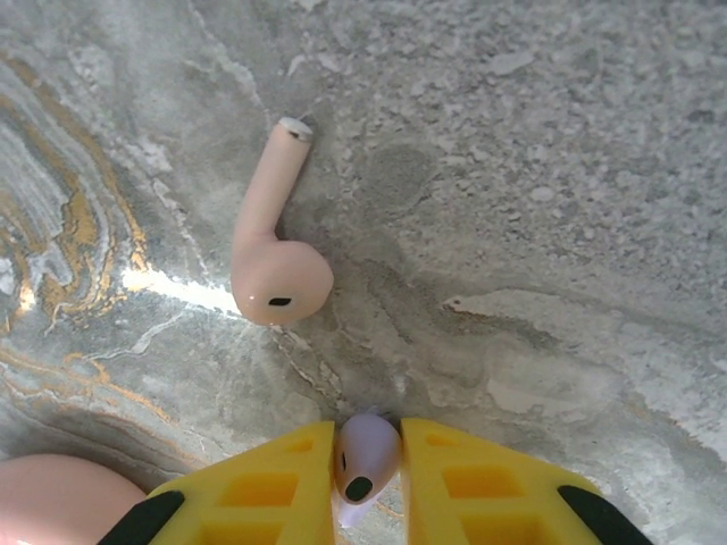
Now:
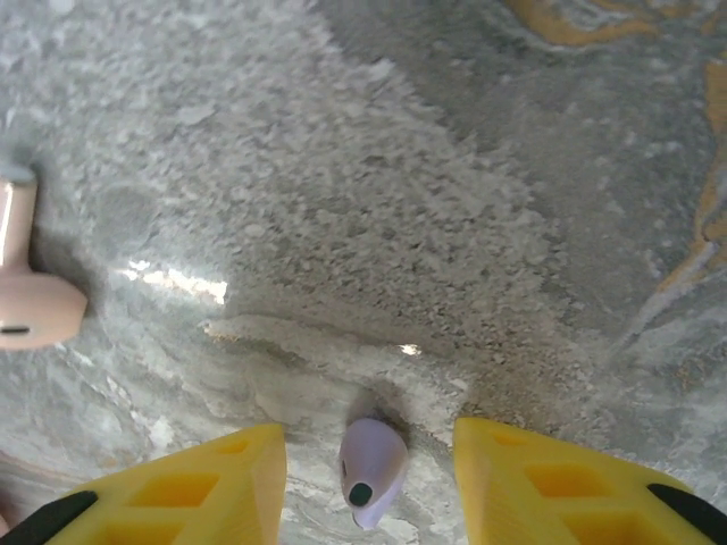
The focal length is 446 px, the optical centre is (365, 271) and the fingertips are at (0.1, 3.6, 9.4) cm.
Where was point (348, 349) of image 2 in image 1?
[609, 327]
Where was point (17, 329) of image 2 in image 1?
[281, 300]
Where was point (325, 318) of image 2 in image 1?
[593, 293]
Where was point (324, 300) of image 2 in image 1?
[598, 272]
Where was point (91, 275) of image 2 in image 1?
[336, 245]
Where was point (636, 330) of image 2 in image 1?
out of view
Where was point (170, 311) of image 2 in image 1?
[418, 286]
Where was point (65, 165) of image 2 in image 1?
[342, 119]
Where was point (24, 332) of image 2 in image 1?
[286, 303]
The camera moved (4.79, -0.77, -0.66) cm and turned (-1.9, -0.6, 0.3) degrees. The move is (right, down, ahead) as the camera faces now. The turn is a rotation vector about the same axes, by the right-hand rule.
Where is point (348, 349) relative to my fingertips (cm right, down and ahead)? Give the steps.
In image 1: (609, 327)
Lens distortion: small
Corrected for the turn = (609, 327) rotated by (1.9, 0.6, -0.3) degrees = (614, 311)
Parallax in x = 614 − 348 = 266 px
Pixels from centre = 614 − 365 = 249 px
Depth = (focal length × move right − pixels from centre × move ahead) / parallax = (446 × 4.79 − 249 × (-0.66)) / 266 = (2136.34 − (-164.34)) / 266 = 2300.68 / 266 = 8.6 cm
Right of the camera = (x − centre x) × depth / focal length = (348 − 365) × 8.6 / 446 = -0.3 cm
Down from the camera = (y − centre y) × depth / focal length = (349 − 271) × 8.6 / 446 = 1.5 cm
From the fingertips = (right, down, depth) − fingertips = (-0.3, 1.5, 8.6) − (0.1, 3.6, 9.4) = (-0.4, -2.1, -0.8) cm
Between the fingers? no
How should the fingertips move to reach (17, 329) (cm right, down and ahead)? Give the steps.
In image 1: (281, 300)
Lens distortion: small
Corrected for the turn = (281, 300) rotated by (1.9, 0.6, -0.3) degrees = (286, 286)
Parallax in x = 286 − 17 = 269 px
Pixels from centre = 286 − 365 = -79 px
Depth = (focal length × move right − pixels from centre × move ahead) / parallax = (446 × 4.79 − (-79) × (-0.66)) / 269 = (2136.34 − 52.14) / 269 = 2084.2 / 269 = 7.7 cm
Right of the camera = (x − centre x) × depth / focal length = (17 − 365) × 7.7 / 446 = -6.0 cm
Down from the camera = (y − centre y) × depth / focal length = (329 − 271) × 7.7 / 446 = 1.0 cm
From the fingertips = (right, down, depth) − fingertips = (-6.0, 1.0, 7.7) − (0.1, 3.6, 9.4) = (-6.1, -2.6, -1.7) cm
Between the fingers? no
